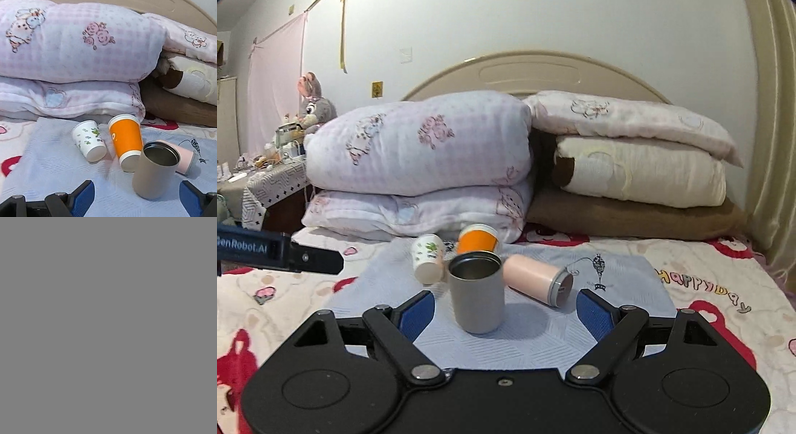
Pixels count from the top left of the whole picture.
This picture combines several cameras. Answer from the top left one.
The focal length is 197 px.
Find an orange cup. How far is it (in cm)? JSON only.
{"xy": [127, 142], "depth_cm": 45.5}
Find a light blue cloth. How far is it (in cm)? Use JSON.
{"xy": [48, 165], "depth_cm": 40.7}
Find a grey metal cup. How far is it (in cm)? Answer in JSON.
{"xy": [155, 172], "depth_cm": 35.3}
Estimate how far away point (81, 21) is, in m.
0.43
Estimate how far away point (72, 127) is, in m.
0.53
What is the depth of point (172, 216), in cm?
37.8
